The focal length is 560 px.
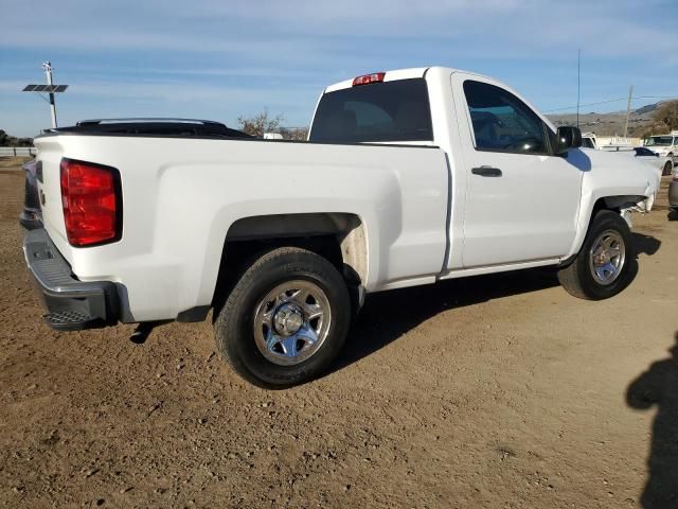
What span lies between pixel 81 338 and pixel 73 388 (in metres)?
0.91

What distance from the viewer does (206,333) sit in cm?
455

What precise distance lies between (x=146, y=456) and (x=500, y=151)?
329cm

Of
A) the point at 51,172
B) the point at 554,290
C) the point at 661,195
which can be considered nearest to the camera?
the point at 51,172

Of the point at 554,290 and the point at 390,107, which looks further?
the point at 554,290

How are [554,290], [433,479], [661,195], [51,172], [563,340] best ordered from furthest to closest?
[661,195]
[554,290]
[563,340]
[51,172]
[433,479]

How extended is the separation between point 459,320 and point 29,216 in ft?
12.2

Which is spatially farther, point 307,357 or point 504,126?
point 504,126

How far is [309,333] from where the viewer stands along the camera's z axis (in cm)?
362

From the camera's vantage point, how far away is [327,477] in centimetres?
272

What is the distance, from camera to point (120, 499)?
2525 mm

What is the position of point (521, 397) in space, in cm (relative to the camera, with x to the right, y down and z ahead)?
(115, 89, 353)

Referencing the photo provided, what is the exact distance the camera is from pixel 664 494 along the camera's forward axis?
2.56m

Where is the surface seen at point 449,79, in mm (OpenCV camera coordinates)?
(845, -1338, 4301)

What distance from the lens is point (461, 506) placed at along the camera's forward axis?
251 cm

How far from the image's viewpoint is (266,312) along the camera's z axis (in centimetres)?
344

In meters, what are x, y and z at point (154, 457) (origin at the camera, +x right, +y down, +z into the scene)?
(-0.93, 1.02, 2.85)

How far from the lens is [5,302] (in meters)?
5.13

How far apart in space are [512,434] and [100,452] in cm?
218

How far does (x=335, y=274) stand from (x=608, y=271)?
134 inches

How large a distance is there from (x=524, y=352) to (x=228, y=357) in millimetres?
2256

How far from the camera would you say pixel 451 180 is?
4.03 m

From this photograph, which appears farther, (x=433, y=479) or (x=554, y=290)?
(x=554, y=290)
